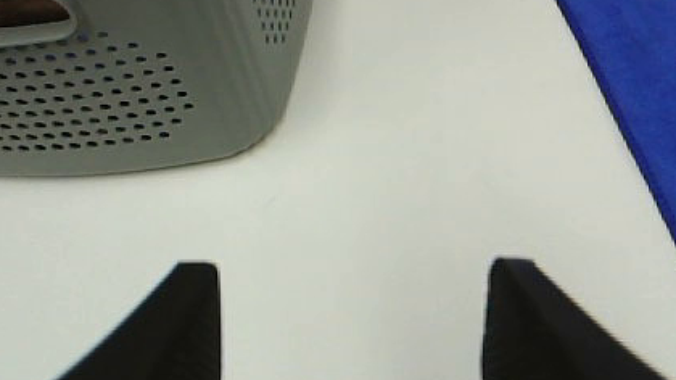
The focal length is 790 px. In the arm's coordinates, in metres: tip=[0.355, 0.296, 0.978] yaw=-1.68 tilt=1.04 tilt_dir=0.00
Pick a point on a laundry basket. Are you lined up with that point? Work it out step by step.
Laundry basket: at (158, 61)
Going straight down, the gripper lands: below the picture
Gap right in the picture ≈ -0.122 m
Gap up in the picture ≈ 0.214 m
Picture right, in the arm's axes = (cos(yaw), sin(yaw)) = (cos(-1.68), sin(-1.68)) = (-0.109, -0.994)
Picture up, in the arm's axes = (-sin(yaw), cos(yaw)) = (0.994, -0.109)
Move = gap right × picture right + gap up × picture up = -0.122 × (-0.109, -0.994) + 0.214 × (0.994, -0.109) = (0.226, 0.098) m
Goal = tip + move = (0.355, 0.296) + (0.226, 0.098) = (0.581, 0.394) m
Distance to move = √(0.226² + 0.098²) = 0.246 m
Lined up (within 0.02 m)? 0.246 ≥ 0.02, so no
